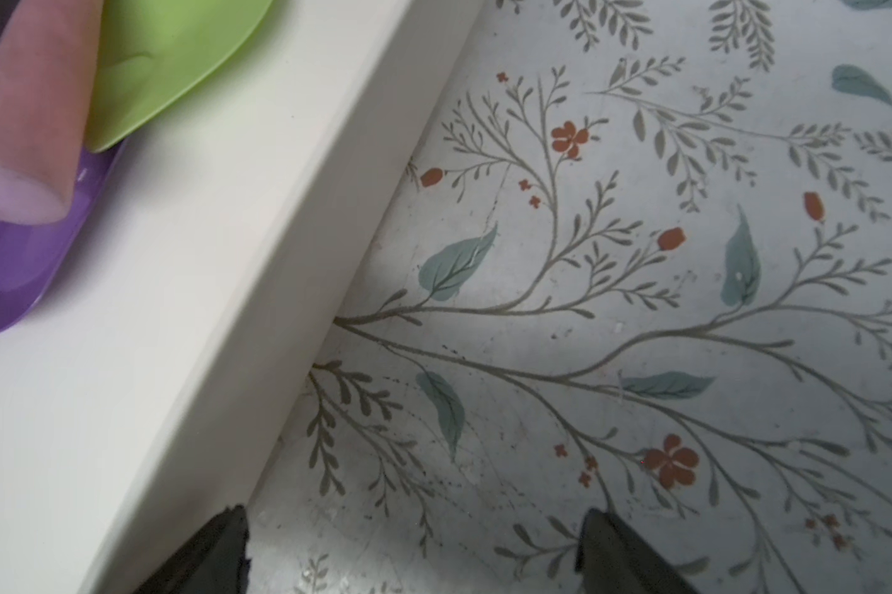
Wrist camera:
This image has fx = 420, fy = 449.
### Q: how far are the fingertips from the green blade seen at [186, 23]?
152 millimeters.

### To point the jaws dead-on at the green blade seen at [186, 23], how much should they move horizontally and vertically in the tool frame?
Left 73 millimeters, then up 99 millimeters.

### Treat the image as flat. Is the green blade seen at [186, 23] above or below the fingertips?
Above.

